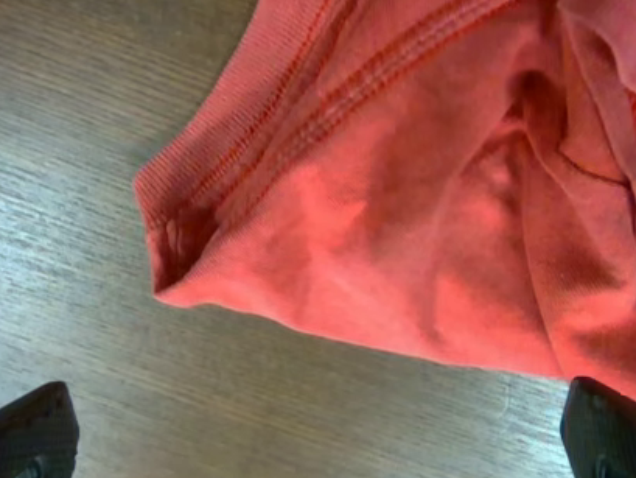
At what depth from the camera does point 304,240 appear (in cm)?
15.3

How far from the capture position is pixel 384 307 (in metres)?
0.16

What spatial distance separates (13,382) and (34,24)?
140 mm

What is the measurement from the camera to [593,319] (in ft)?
0.46

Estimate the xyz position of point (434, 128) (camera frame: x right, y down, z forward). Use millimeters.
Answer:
(32, -30, 136)

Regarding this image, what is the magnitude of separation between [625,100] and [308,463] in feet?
0.54

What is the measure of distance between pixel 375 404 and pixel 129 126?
4.97 inches

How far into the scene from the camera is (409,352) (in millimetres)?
164

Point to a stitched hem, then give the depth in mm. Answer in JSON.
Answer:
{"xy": [342, 92], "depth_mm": 134}

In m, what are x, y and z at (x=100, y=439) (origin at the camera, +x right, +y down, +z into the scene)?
(-0.090, 0.083, 0.210)

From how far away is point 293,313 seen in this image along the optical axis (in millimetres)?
165

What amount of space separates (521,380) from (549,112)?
0.09 meters

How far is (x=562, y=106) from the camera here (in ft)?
0.42

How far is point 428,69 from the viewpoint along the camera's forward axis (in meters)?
0.13

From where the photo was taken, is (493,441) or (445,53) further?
(493,441)

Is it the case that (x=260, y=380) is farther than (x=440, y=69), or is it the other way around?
(x=260, y=380)

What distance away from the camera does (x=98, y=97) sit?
0.514ft
